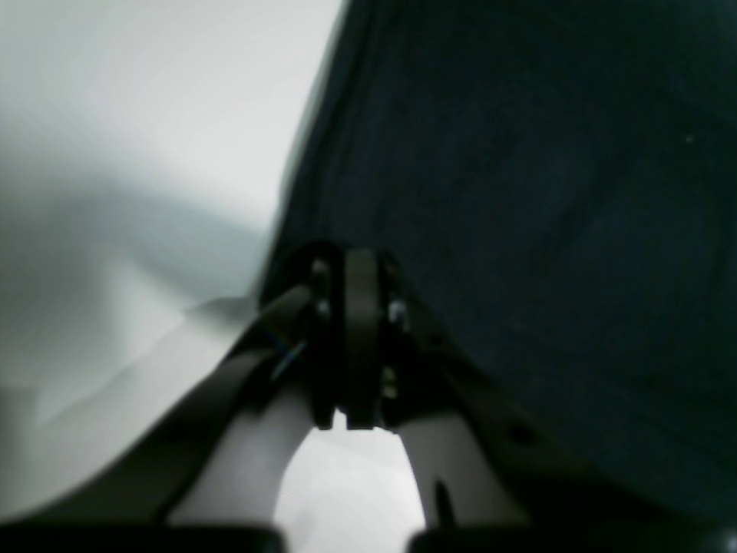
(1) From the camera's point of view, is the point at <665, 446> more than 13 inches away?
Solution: No
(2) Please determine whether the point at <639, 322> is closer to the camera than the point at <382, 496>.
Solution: No
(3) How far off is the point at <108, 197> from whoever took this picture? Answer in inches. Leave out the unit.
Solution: 6.6
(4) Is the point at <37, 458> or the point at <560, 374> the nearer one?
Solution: point at <37, 458>
